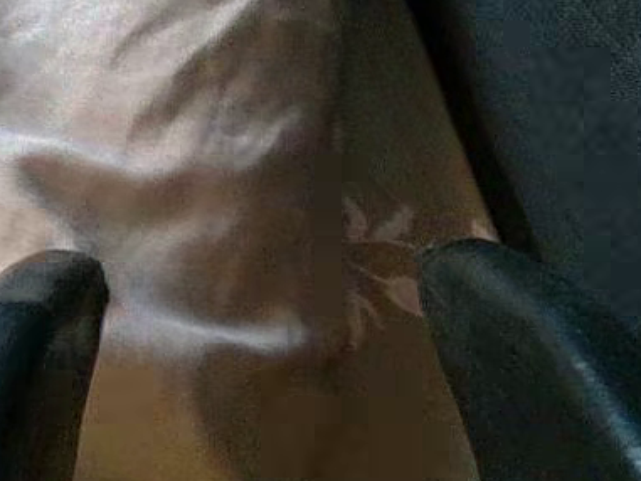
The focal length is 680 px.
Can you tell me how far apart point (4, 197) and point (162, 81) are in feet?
0.184

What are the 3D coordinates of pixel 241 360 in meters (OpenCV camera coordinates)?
(-0.021, 0.031, 0.173)

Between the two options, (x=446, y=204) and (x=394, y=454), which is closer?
(x=394, y=454)

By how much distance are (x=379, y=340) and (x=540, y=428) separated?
222mm

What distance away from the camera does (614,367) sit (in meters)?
0.068

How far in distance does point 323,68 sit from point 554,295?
0.174 m

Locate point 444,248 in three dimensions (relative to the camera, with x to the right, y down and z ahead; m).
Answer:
(0.018, 0.001, 0.099)

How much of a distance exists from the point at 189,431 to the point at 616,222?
17.6cm

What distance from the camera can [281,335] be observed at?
0.191m

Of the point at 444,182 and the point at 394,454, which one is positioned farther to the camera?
the point at 444,182

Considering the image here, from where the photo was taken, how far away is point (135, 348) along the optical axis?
0.491 ft

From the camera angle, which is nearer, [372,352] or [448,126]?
[372,352]

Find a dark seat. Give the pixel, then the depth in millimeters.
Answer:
(599,17), 245 millimeters

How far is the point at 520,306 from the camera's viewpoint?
7.8 cm

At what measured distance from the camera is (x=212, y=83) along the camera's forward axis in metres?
0.193

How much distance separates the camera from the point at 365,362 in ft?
0.943

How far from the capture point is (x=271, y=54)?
0.694 feet

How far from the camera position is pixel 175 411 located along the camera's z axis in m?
0.149
